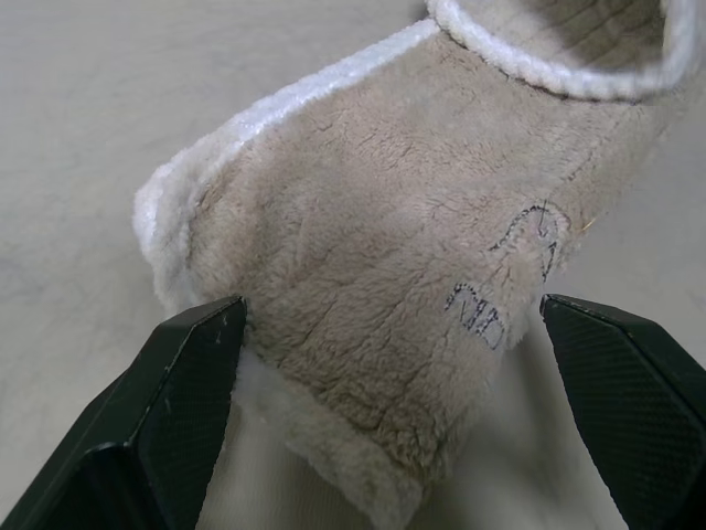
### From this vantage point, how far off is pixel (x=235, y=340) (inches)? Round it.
~4 in

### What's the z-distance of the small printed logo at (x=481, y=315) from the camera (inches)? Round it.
~4 in

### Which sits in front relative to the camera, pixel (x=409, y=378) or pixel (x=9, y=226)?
pixel (x=409, y=378)

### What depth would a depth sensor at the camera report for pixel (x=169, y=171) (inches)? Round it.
~5 in

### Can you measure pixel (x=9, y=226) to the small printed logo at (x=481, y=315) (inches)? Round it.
~5 in

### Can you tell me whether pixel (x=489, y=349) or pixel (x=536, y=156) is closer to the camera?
pixel (x=489, y=349)

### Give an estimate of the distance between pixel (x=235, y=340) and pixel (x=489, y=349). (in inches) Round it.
~2 in

